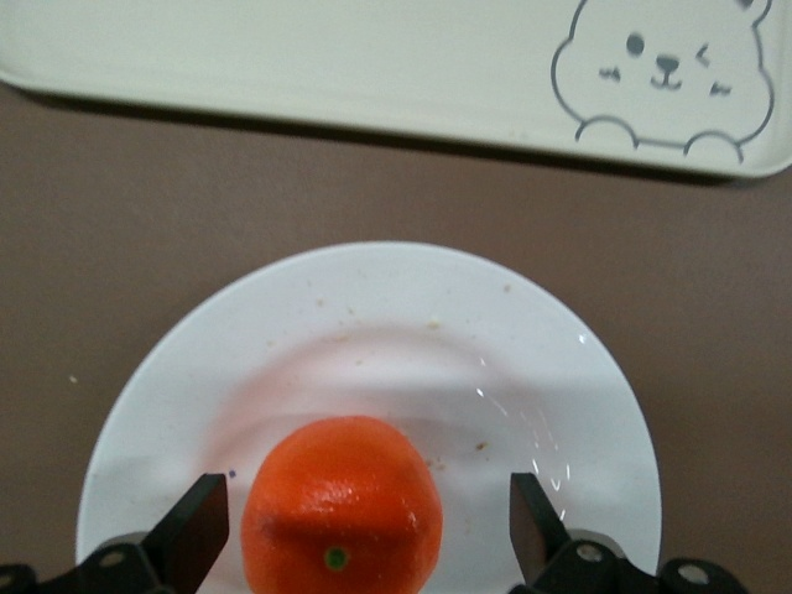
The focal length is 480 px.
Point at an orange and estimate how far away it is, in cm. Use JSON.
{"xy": [342, 519], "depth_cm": 15.5}
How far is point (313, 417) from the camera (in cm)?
20.7
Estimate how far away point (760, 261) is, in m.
0.235
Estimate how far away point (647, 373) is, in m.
0.228
